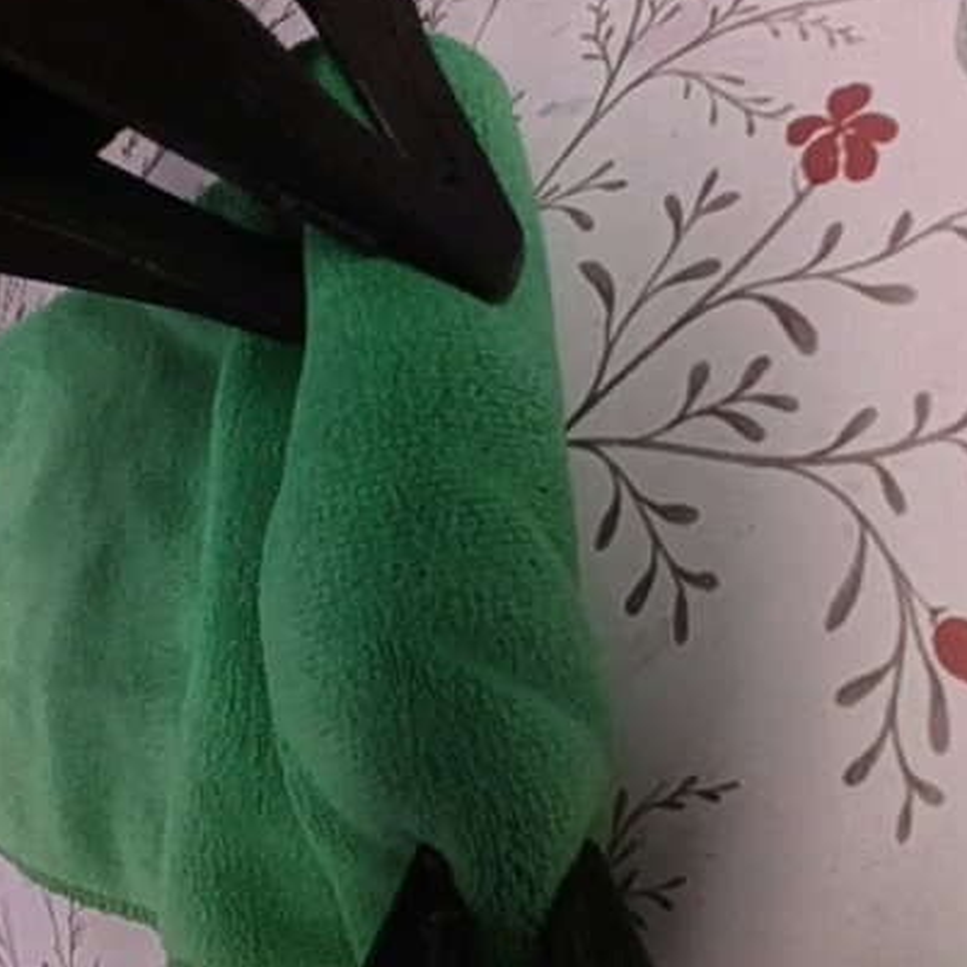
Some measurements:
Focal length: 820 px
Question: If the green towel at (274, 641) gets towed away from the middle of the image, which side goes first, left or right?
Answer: left

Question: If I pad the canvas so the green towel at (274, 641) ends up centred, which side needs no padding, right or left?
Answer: right

